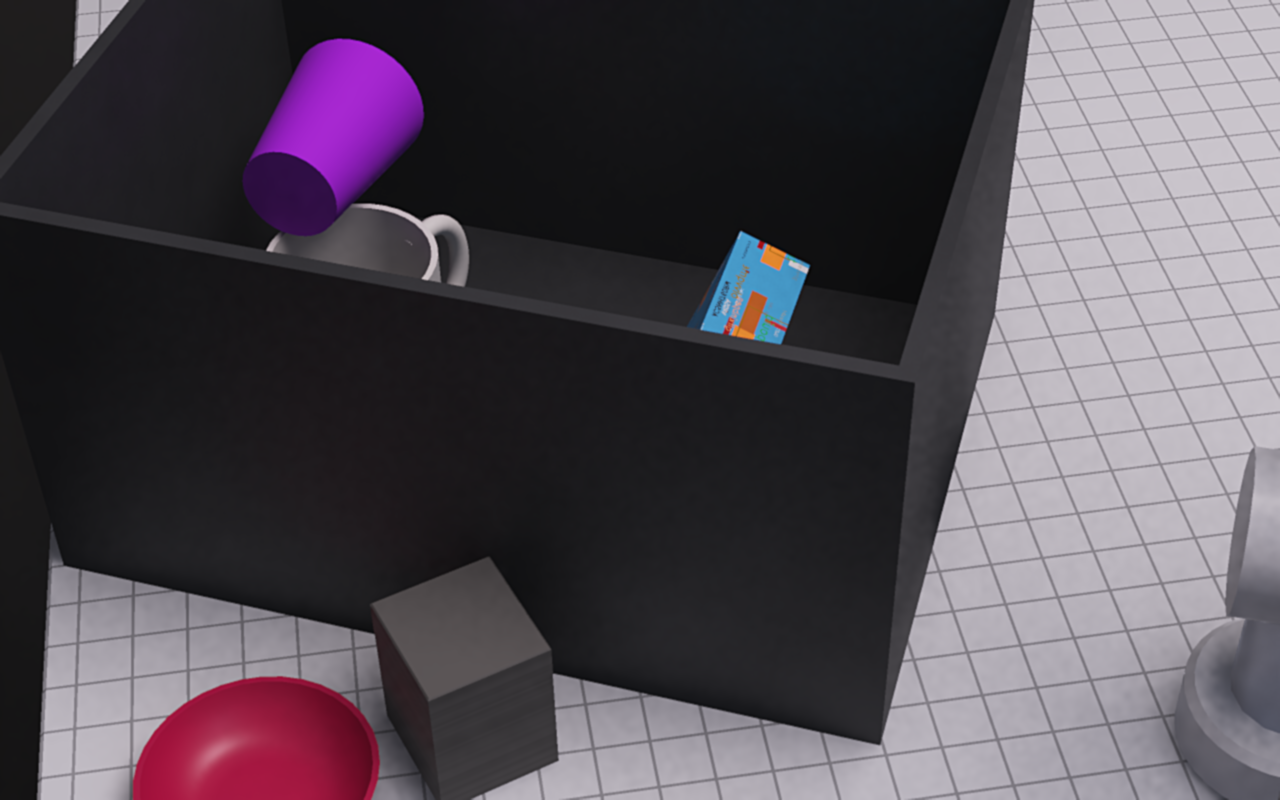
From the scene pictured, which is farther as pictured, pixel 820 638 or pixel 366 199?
pixel 366 199

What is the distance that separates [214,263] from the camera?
0.88m

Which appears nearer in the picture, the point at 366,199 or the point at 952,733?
the point at 952,733

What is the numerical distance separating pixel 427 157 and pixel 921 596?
380 mm

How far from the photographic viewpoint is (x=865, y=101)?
1.10m

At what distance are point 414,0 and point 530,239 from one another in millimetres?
157

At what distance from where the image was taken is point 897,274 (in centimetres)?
116.9

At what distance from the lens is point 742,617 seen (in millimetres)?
938

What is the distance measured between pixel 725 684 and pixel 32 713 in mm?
1095

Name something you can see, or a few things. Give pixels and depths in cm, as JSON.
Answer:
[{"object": "cup", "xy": [331, 136], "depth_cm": 104.9}]

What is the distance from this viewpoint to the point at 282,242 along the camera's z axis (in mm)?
1076

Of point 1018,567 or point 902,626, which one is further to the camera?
point 1018,567

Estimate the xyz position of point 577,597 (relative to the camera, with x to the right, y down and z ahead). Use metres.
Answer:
(-0.027, 0.087, 0.961)

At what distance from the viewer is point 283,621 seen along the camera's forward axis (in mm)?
1028

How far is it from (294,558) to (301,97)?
0.23 m

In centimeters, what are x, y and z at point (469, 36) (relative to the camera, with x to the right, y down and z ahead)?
(-8.9, -18.9, 114.3)

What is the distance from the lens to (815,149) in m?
1.13

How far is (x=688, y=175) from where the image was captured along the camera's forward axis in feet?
3.82
